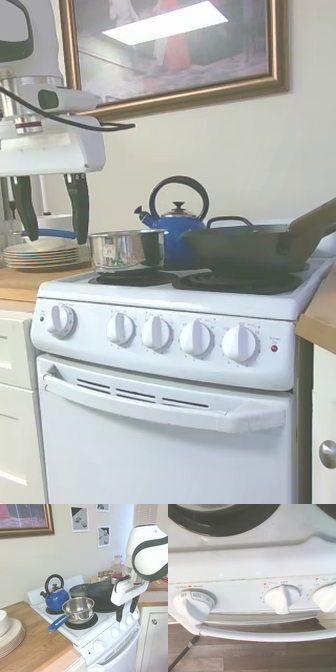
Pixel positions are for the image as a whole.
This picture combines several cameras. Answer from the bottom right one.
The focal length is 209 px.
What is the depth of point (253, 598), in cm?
32.5
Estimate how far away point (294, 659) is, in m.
1.136
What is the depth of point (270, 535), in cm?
27.9
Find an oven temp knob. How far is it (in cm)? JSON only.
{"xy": [191, 606], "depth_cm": 29.5}
